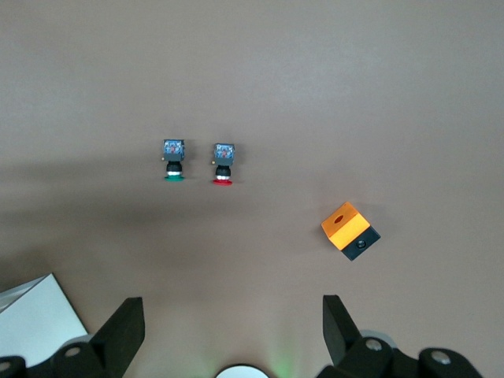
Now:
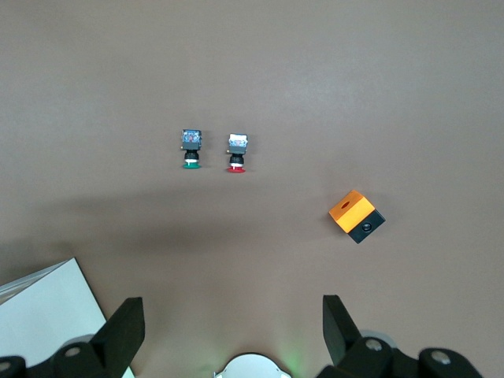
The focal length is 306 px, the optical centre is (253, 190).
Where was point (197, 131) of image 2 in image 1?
[179, 141]
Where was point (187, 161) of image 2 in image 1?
[170, 174]
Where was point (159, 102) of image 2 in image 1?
[136, 108]
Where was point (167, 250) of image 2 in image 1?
[151, 264]
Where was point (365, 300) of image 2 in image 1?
[357, 312]
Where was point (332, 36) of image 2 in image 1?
[327, 36]
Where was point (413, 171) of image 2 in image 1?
[410, 182]
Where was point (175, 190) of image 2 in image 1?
[157, 203]
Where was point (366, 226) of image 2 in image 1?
[360, 243]
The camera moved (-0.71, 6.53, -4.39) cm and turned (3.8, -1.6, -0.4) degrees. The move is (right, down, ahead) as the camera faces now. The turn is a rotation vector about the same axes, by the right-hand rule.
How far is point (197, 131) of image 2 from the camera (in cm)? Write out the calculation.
Match in image 1: (179, 141)
Lens distortion: small
With the camera's turn undone = (179, 141) rotated by (-3.8, 1.6, 0.4) degrees = (189, 161)
Shift in y = 161 - 131 = 30 px
Pixels from centre = 161 - 190 = -29 px
Depth = (focal length * move down - pixels from centre * move ahead) / shift = (306 * 6.53 - (-29) * (-4.39)) / 30 = (1998.18 - 127.31) / 30 = 1870.87 / 30 = 62.4 cm
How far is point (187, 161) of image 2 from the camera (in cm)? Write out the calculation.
Match in image 1: (170, 174)
Lens distortion: small
With the camera's turn undone = (170, 174) rotated by (-3.8, 1.6, 0.4) degrees = (179, 194)
Shift in y = 194 - 161 = 33 px
Pixels from centre = 194 - 190 = 4 px
Depth = (focal length * move down - pixels from centre * move ahead) / shift = (306 * 6.53 - 4 * (-4.39)) / 33 = (1998.18 - (-17.56)) / 33 = 2015.74 / 33 = 61.1 cm
